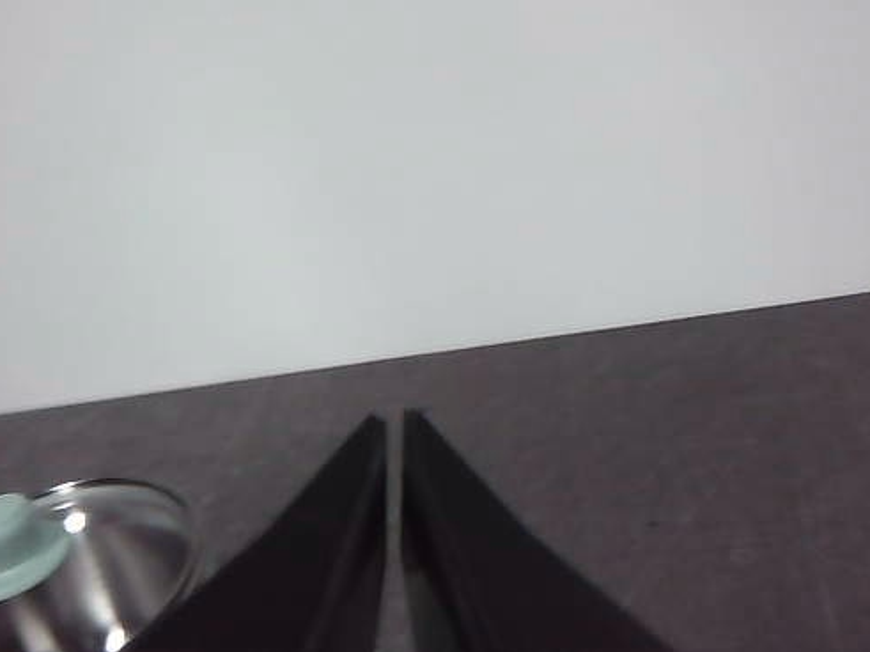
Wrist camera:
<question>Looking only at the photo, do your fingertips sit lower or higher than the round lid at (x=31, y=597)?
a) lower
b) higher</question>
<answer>b)</answer>
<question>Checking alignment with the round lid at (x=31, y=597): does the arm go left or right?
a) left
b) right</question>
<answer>a)</answer>
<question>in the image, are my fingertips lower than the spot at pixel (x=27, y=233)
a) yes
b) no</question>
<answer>a)</answer>
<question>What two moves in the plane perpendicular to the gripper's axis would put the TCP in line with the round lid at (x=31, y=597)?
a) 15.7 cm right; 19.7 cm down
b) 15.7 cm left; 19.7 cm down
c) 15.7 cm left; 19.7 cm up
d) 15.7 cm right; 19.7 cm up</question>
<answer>b)</answer>
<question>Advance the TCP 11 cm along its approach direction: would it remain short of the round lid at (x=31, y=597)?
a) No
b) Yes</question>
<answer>b)</answer>
